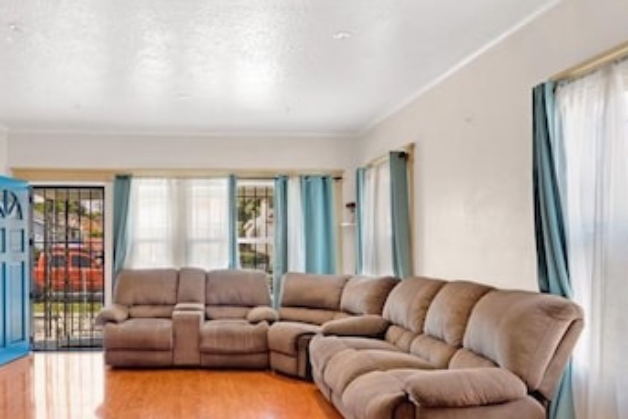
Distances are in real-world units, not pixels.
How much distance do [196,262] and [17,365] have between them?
2.36 meters

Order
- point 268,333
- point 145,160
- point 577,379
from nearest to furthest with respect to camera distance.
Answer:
point 577,379 < point 268,333 < point 145,160

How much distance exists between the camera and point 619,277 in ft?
9.09

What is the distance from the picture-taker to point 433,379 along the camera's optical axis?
2.86 metres

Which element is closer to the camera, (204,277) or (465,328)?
(465,328)

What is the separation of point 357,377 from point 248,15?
2299mm

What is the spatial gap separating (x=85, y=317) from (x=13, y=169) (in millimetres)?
2110

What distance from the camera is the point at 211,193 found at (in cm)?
653

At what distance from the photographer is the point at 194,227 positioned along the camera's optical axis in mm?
6467

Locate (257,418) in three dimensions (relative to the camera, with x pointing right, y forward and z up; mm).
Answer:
(-416, 3768, -1515)

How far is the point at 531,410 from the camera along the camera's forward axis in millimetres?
2941

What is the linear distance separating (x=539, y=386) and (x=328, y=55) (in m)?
2.55

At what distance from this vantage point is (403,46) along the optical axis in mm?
4020

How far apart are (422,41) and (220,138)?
321 cm

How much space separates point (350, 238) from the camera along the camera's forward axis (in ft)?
22.3

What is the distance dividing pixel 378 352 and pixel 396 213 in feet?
5.89

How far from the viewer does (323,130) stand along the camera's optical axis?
668cm

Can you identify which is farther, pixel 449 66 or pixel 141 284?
pixel 141 284

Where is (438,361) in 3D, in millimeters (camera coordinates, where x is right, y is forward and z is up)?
(786, 3644, -1003)

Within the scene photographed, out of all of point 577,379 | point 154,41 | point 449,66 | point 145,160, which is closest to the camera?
point 577,379

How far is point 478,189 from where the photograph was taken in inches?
161

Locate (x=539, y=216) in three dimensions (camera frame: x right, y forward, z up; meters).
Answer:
(1.18, 3.18, -0.06)

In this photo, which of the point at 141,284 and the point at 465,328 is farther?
the point at 141,284
